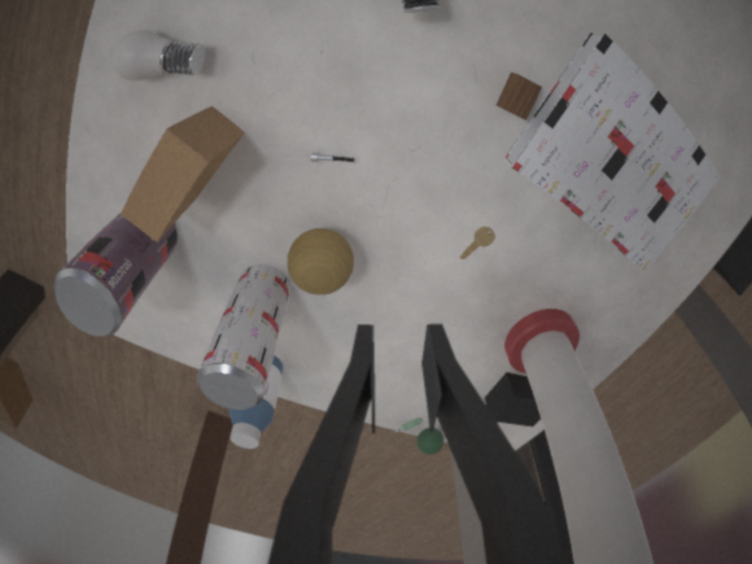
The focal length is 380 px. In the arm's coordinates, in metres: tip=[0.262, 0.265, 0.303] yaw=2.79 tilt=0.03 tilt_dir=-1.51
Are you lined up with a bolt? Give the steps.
Bolt: pixel (329, 157)
Spot straight below the gripper: (383, 159)
Error right in the image ≈ -0.042 m
Error up in the image ≈ 0.005 m
Image right, in the arm's axes = (cos(yaw), sin(yaw)) = (cos(2.79), sin(2.79)) = (-0.939, 0.344)
Image up, in the arm's axes = (-sin(yaw), cos(yaw)) = (-0.344, -0.939)
Move = error right × image right + error up × image up = -0.042 × (-0.939, 0.344) + 0.005 × (-0.344, -0.939) = (0.038, -0.019) m
Target = tip + move = (0.262, 0.265) + (0.038, -0.019) = (0.300, 0.246) m
Length of the move = √(0.038² + (-0.019)²) = 0.042 m
Lined up (within 0.02 m)? 0.042 ≥ 0.02, so no
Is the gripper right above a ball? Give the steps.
Ball: pixel (320, 261)
Spot straight below the gripper: (383, 159)
Error right in the image ≈ -0.049 m
Error up in the image ≈ -0.064 m
Image right, in the arm's axes = (cos(yaw), sin(yaw)) = (cos(2.79), sin(2.79)) = (-0.939, 0.344)
Image up, in the arm's axes = (-sin(yaw), cos(yaw)) = (-0.344, -0.939)
Move = error right × image right + error up × image up = -0.049 × (-0.939, 0.344) + (-0.064) × (-0.344, -0.939) = (0.068, 0.043) m
Target = tip + move = (0.262, 0.265) + (0.068, 0.043) = (0.330, 0.308) m
Length of the move = √(0.068² + 0.043²) = 0.080 m
Lined up (within 0.02 m)? 0.080 ≥ 0.02, so no
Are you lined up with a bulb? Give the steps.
Bulb: pixel (156, 56)
Spot straight below the gripper: (383, 159)
Error right in the image ≈ -0.161 m
Error up in the image ≈ 0.105 m
Image right, in the arm's axes = (cos(yaw), sin(yaw)) = (cos(2.79), sin(2.79)) = (-0.939, 0.344)
Image up, in the arm's axes = (-sin(yaw), cos(yaw)) = (-0.344, -0.939)
Move = error right × image right + error up × image up = -0.161 × (-0.939, 0.344) + 0.105 × (-0.344, -0.939) = (0.115, -0.154) m
Target = tip + move = (0.262, 0.265) + (0.115, -0.154) = (0.377, 0.111) m
Length of the move = √(0.115² + (-0.154)²) = 0.192 m
Lined up (within 0.02 m)? 0.192 ≥ 0.02, so no
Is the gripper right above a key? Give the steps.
Key: pixel (480, 240)
Spot straight below the gripper: (383, 159)
Error right in the image ≈ 0.088 m
Error up in the image ≈ -0.072 m
Image right, in the arm's axes = (cos(yaw), sin(yaw)) = (cos(2.79), sin(2.79)) = (-0.939, 0.344)
Image up, in the arm's axes = (-sin(yaw), cos(yaw)) = (-0.344, -0.939)
Move = error right × image right + error up × image up = 0.088 × (-0.939, 0.344) + (-0.072) × (-0.344, -0.939) = (-0.058, 0.098) m
Target = tip + move = (0.262, 0.265) + (-0.058, 0.098) = (0.204, 0.363) m
Length of the move = √((-0.058)² + 0.098²) = 0.114 m
Lined up (within 0.02 m)? 0.114 ≥ 0.02, so no
